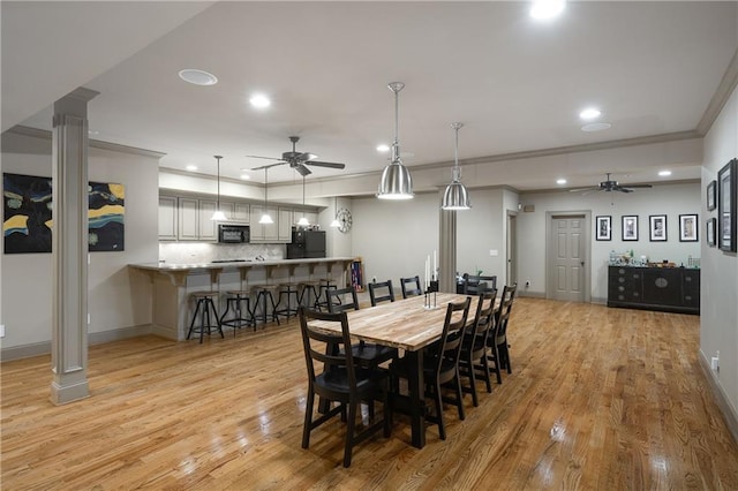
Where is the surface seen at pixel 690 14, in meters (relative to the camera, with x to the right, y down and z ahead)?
(1.74, -1.25, 2.10)

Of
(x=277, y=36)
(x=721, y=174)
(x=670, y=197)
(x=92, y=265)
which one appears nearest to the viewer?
(x=277, y=36)

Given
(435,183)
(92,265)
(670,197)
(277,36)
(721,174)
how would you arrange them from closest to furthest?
1. (277,36)
2. (721,174)
3. (92,265)
4. (435,183)
5. (670,197)

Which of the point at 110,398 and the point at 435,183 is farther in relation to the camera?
the point at 435,183

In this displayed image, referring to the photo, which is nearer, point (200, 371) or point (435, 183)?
point (200, 371)

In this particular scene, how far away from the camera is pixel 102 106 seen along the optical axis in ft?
12.0

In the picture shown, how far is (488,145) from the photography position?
5008 millimetres

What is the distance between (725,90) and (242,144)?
4.90 metres

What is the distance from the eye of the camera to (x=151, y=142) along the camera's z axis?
5.00 meters

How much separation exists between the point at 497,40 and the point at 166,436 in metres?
3.44

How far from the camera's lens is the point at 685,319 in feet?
22.0

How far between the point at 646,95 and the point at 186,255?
7.50 m

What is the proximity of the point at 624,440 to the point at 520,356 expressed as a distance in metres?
1.89

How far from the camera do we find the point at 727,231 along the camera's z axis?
2926 mm

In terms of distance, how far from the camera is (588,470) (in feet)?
7.66

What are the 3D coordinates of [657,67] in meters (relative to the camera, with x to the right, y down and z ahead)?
(2.05, -1.26, 2.74)

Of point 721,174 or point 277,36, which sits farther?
point 721,174

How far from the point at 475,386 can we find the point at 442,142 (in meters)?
2.93

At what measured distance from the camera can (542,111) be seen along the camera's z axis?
3664 mm

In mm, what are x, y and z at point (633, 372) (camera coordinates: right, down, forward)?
(2775, 1336, 4055)

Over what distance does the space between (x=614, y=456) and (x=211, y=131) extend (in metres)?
4.77

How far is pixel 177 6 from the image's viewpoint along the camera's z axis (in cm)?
168

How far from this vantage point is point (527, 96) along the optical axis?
329 centimetres
